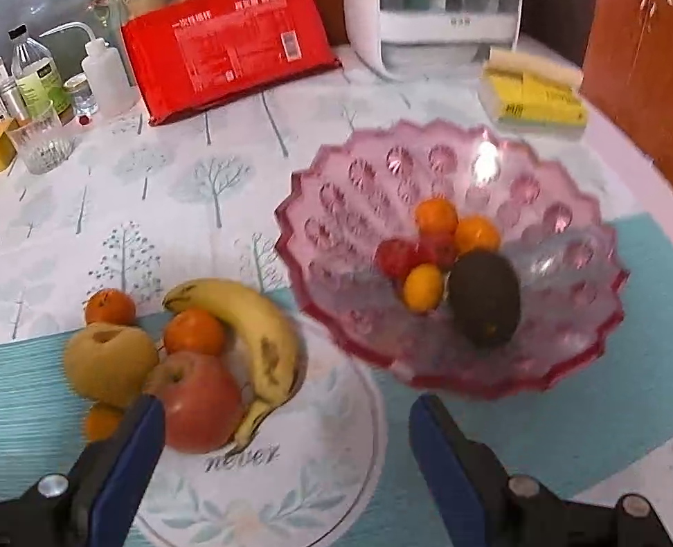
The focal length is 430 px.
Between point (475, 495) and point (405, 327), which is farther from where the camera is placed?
point (405, 327)

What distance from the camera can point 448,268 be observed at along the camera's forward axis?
331mm

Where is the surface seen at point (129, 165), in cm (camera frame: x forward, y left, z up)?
(48.0, 25.9, 14.1)

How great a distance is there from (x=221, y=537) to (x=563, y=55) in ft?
10.991

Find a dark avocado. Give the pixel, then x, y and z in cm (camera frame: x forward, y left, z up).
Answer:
(485, 297), at (27.8, -10.3, -1.6)

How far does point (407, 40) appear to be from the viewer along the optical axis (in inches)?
20.27

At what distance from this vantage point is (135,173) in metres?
0.466

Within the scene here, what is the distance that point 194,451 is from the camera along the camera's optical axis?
0.240m

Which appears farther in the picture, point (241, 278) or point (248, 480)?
point (241, 278)

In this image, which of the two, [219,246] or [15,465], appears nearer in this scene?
[15,465]

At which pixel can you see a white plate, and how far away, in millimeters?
[258, 512], 241 millimeters

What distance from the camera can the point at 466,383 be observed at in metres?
0.223

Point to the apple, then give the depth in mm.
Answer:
(203, 401), 235 mm

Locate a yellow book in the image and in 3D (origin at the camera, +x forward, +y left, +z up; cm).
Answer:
(535, 103), at (46.4, -25.7, 21.4)

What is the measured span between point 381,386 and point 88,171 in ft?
1.499

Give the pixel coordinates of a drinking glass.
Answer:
(47, 145)

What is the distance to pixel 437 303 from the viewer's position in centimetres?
32.1

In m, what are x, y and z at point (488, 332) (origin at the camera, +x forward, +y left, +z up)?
(0.270, -0.103, -0.039)

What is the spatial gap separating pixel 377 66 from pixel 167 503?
58.4 centimetres

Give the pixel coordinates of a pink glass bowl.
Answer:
(355, 172)

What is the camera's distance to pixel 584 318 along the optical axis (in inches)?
10.55

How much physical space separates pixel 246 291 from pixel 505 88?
1.370 feet

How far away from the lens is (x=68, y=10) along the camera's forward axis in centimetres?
51.5
